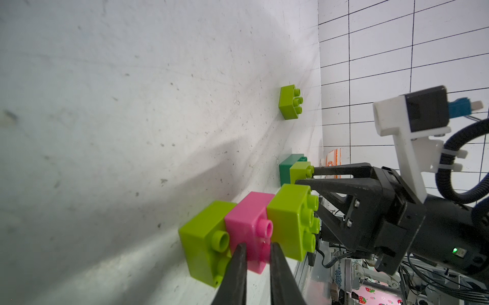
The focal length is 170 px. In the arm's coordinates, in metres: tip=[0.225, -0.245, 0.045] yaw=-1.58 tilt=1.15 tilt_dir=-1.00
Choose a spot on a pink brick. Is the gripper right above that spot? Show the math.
Pink brick: at (249, 224)
Going straight down, the gripper lands at: (250, 249)
Error right in the image ~ -0.007 m
Error up in the image ~ 0.016 m
Image right, in the arm's axes = (cos(yaw), sin(yaw)) = (cos(-1.58), sin(-1.58)) = (-0.009, -1.000)
Image up, in the arm's axes = (-sin(yaw), cos(yaw)) = (1.000, -0.009)
Move = error right * image right + error up * image up = -0.007 * (-0.009, -1.000) + 0.016 * (1.000, -0.009) = (0.016, 0.007) m
New position = tip + move = (0.225, -0.245) + (0.016, 0.007) = (0.241, -0.238) m
Length of the move = sqrt(0.016**2 + 0.007**2) = 0.017 m
Lined up (within 0.02 m)? 0.017 < 0.02, so yes
